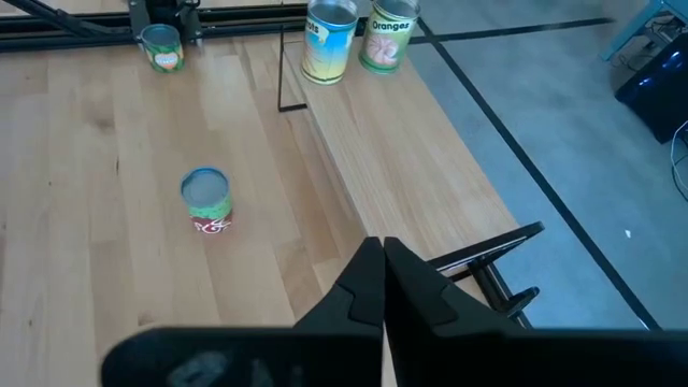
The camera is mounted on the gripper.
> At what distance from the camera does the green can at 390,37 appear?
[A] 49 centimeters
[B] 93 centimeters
A
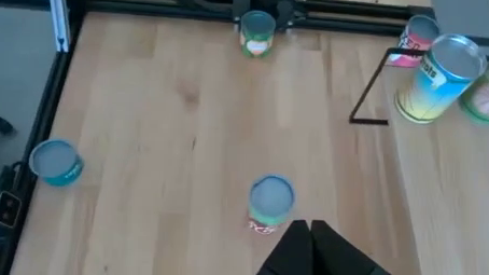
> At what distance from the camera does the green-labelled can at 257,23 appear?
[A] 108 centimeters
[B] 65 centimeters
B
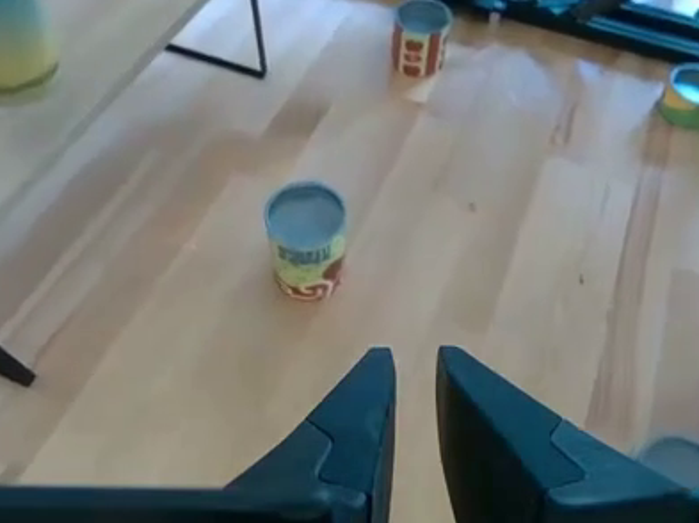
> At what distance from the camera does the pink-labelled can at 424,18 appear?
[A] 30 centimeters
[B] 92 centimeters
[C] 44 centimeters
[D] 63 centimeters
D
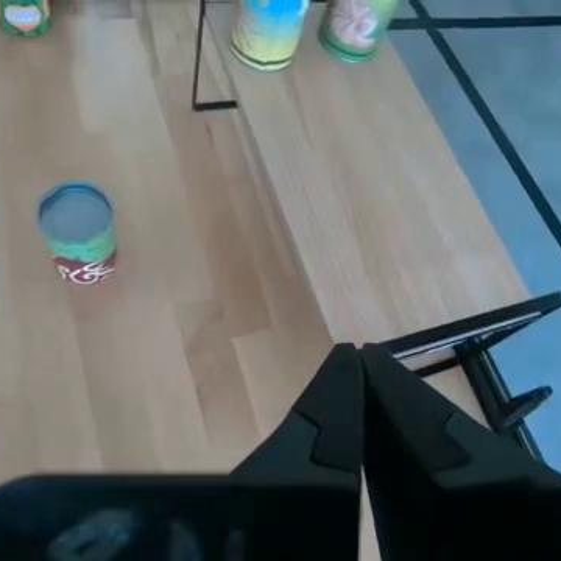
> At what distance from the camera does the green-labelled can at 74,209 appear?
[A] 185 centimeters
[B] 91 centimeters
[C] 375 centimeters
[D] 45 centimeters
D
